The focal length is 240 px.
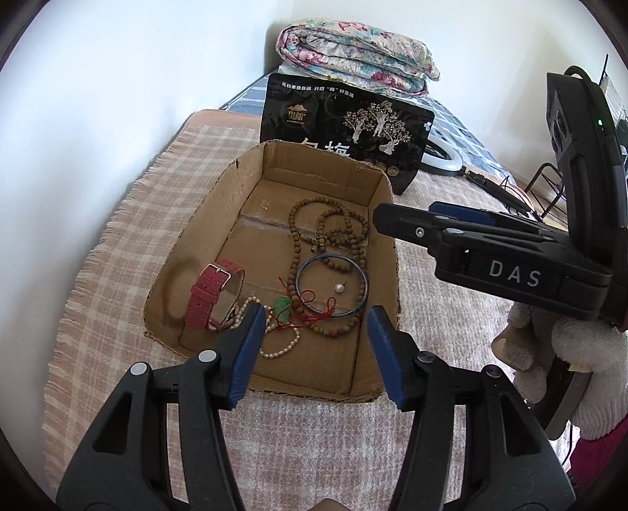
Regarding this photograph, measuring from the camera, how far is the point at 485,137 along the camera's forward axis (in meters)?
1.41

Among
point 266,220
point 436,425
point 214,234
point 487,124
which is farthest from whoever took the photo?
point 487,124

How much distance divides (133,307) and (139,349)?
1.74 inches

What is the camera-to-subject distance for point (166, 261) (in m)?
0.16

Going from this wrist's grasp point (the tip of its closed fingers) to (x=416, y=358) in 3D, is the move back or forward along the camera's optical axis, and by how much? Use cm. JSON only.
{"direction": "back", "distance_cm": 5.7}

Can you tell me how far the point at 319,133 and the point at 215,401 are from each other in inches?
12.86

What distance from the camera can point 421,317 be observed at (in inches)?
9.36

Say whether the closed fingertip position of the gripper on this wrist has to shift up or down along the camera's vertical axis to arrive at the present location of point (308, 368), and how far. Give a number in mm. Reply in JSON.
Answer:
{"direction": "down", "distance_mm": 66}

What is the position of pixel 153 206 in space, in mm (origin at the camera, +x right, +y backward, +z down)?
(-213, -264, -54)

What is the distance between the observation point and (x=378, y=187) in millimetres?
298

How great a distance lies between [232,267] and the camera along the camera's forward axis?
178 mm

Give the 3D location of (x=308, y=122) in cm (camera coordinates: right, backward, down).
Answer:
(-0.9, -30.0, -17.2)

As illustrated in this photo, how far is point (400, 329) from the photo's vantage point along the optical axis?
226 mm

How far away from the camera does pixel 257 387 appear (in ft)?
0.41

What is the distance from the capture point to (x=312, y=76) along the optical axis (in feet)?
2.88

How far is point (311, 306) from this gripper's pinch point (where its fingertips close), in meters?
0.09

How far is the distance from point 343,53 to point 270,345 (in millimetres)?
1107

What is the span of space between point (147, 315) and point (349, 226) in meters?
0.23

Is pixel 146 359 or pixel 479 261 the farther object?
pixel 146 359

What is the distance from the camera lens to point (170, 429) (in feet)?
0.43

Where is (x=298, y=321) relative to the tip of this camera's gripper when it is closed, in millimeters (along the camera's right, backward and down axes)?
(-14, -78, 30)

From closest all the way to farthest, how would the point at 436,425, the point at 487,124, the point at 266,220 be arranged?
1. the point at 436,425
2. the point at 266,220
3. the point at 487,124

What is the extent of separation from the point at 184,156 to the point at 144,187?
0.319 ft

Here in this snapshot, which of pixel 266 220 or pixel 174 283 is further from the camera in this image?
pixel 266 220

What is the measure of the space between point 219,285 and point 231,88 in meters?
0.70

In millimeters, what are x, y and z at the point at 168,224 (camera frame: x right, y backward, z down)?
(-176, -253, -29)

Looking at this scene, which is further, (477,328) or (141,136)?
(141,136)
